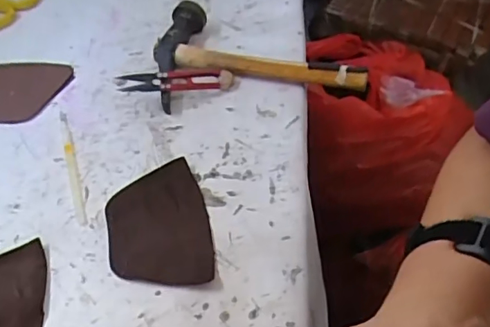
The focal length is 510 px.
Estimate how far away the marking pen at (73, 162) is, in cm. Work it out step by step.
Edges: (61, 111), (83, 224)
True size across the line of sight: about 9.5 cm
Apparent size = sqrt((83 - 61)^2 + (224 - 111)^2) = 115 px
Distance from the camera = focal length * true size / apparent size = 510 * 9.5 / 115 = 42.1 cm
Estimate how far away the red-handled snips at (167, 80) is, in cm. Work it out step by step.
Edges: (118, 79), (233, 75)
True size across the line of sight: about 10.5 cm
Apparent size = sqrt((233 - 118)^2 + (79 - 75)^2) = 115 px
Distance from the camera = focal length * true size / apparent size = 510 * 10.5 / 115 = 46.6 cm
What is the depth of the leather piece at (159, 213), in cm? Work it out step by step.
Edges: (180, 156), (179, 286)
True size across the line of sight: about 9.5 cm
Apparent size = sqrt((180 - 179)^2 + (286 - 156)^2) = 130 px
Distance from the camera = focal length * true size / apparent size = 510 * 9.5 / 130 = 37.3 cm
